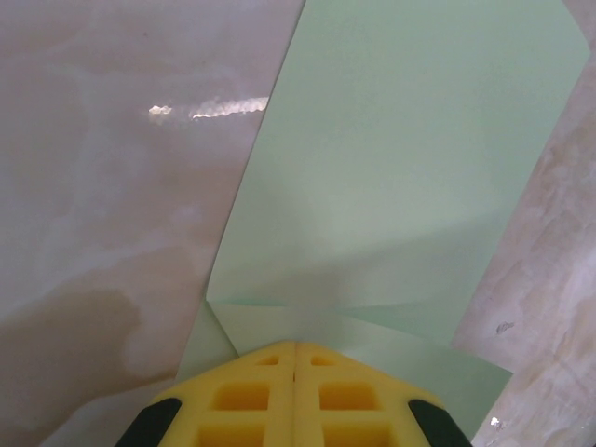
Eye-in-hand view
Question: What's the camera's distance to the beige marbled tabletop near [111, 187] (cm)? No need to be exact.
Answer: 6cm

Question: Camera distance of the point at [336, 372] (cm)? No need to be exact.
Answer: 7cm

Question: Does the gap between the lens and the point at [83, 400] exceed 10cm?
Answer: nope

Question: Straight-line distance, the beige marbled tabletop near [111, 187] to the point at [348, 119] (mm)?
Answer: 50mm

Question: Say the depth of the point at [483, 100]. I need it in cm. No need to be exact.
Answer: 10cm

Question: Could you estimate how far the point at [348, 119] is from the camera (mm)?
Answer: 81mm

